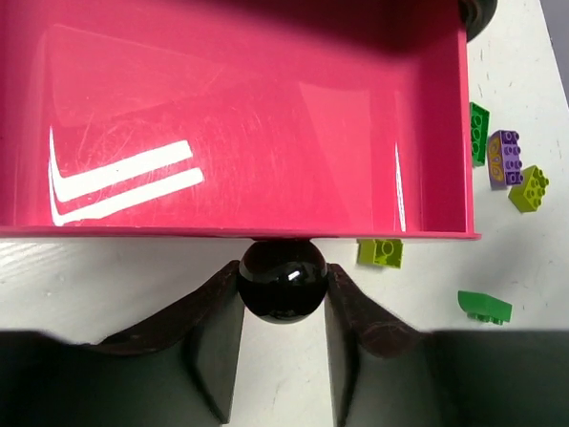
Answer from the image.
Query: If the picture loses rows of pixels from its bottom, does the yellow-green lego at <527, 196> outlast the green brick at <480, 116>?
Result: No
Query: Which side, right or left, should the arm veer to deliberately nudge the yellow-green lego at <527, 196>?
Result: Right
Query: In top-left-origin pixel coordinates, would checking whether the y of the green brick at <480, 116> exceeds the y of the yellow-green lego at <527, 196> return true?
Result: No
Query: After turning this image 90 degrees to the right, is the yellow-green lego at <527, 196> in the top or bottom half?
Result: Bottom
